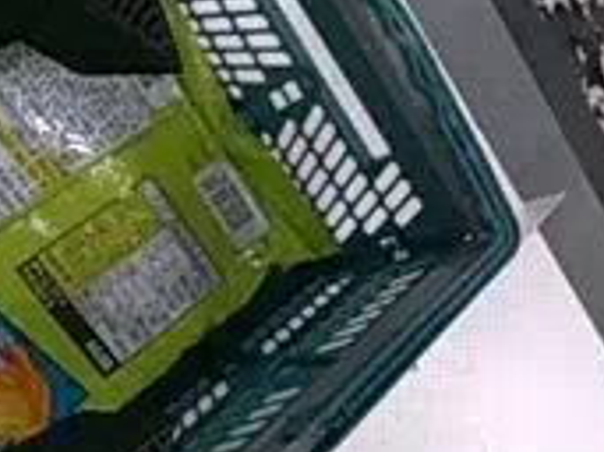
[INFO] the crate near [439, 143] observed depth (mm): 295
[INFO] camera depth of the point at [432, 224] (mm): 331
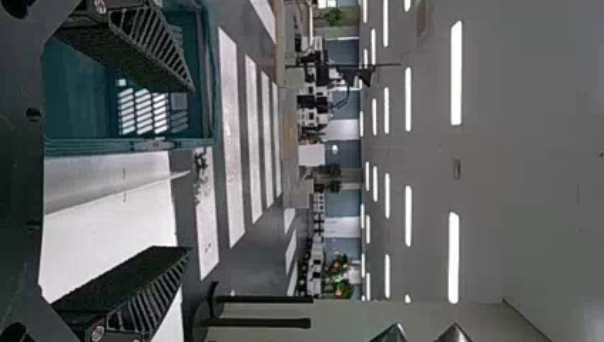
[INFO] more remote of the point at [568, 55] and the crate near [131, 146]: point at [568, 55]
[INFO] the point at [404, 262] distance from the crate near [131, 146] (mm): 7328
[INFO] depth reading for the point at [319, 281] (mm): 9479
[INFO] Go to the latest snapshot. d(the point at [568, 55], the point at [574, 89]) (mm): 252
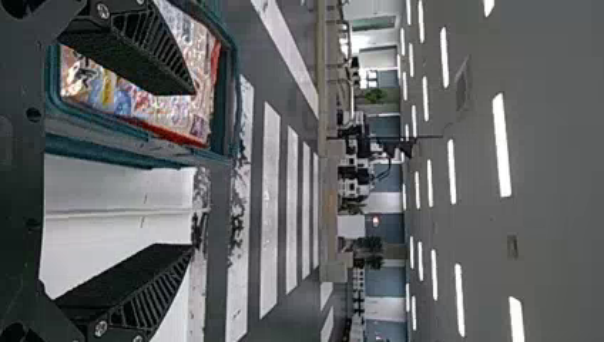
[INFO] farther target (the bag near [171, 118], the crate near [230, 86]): crate
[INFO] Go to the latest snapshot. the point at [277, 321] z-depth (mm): 3535
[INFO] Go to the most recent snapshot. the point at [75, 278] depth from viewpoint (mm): 381
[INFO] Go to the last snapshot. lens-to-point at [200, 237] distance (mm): 2014
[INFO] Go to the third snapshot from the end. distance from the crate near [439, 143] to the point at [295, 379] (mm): 110
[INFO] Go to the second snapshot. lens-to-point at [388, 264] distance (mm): 8402
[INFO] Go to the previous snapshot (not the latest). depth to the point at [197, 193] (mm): 2474
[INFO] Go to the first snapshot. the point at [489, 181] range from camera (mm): 296
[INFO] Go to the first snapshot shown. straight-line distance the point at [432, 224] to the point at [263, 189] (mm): 105
